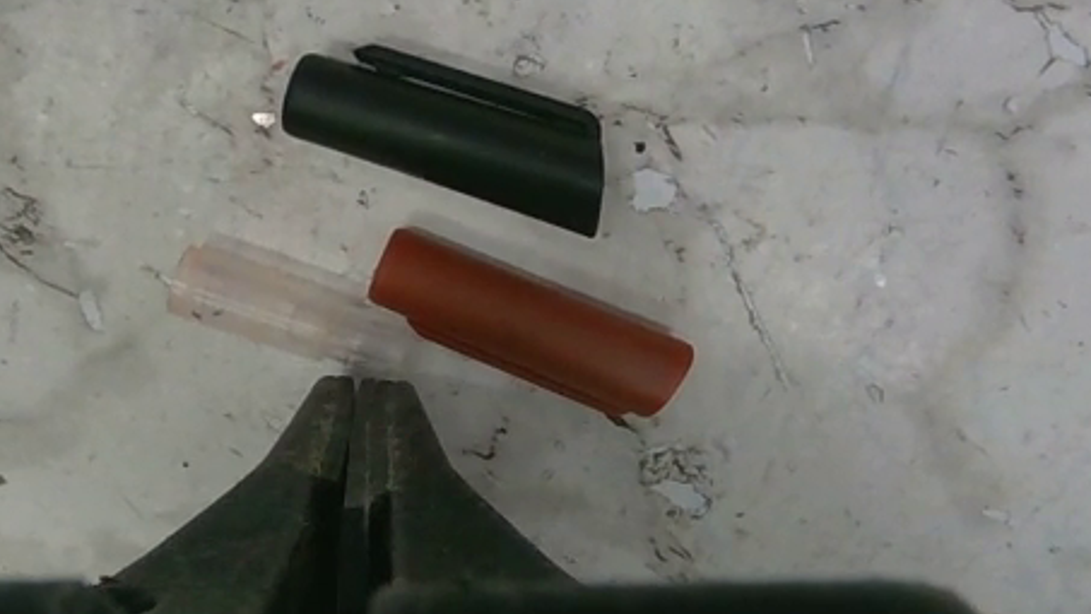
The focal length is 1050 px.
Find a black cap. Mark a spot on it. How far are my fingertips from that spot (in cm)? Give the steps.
Where the fingertips would meet: at (364, 401), depth ≈ 14.9 cm
Black cap: at (485, 138), depth ≈ 13.0 cm
Ahead = object depth - fingertip depth = 13.0 - 14.9 = -1.9 cm
Right of the fingertips ≈ 1.6 cm
Down from the fingertips ≈ -3.5 cm
Total distance = √(ahead² + right² + down²) = √((-1.9)² + 1.6² + (-3.5)²) = 4.3 cm
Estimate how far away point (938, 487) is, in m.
0.143
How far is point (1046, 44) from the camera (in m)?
0.123
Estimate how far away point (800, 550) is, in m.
0.149
